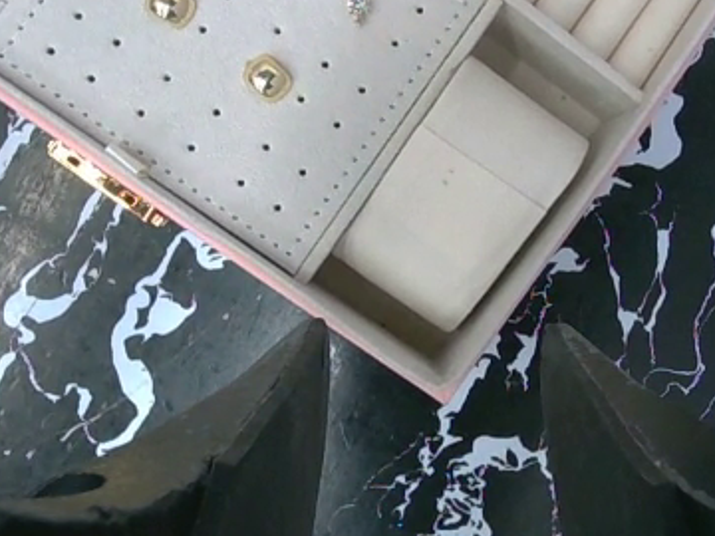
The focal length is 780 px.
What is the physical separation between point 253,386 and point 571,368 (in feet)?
0.151

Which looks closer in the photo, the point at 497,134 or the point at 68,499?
the point at 68,499

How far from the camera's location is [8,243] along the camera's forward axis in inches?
11.83

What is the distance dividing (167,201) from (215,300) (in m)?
0.090

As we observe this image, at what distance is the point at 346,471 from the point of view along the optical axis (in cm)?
30.4

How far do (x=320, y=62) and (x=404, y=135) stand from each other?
1.22 inches

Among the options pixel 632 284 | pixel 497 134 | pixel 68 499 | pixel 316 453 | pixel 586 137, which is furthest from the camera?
pixel 632 284

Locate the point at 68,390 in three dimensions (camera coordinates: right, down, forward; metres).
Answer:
(-0.107, 0.045, 0.304)

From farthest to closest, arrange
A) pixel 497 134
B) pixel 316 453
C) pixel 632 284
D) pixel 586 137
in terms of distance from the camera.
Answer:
1. pixel 632 284
2. pixel 586 137
3. pixel 497 134
4. pixel 316 453

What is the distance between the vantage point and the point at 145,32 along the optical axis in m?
0.216

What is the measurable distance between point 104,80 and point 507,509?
211mm

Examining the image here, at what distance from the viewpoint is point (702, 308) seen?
0.295m

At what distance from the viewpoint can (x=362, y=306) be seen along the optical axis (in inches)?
9.58

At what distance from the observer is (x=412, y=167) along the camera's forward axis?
0.215 m

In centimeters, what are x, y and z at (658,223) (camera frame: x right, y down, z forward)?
(11.7, -1.7, 29.3)

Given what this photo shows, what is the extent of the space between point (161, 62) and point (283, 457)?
0.143 meters

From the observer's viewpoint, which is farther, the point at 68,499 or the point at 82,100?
the point at 82,100

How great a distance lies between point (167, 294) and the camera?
0.985 ft

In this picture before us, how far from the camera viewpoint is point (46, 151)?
0.298 m

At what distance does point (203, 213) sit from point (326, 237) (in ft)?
0.112

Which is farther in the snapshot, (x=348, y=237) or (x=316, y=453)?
(x=348, y=237)

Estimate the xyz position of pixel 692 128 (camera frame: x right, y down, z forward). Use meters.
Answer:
(0.131, -0.055, 0.290)

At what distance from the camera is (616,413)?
94 millimetres
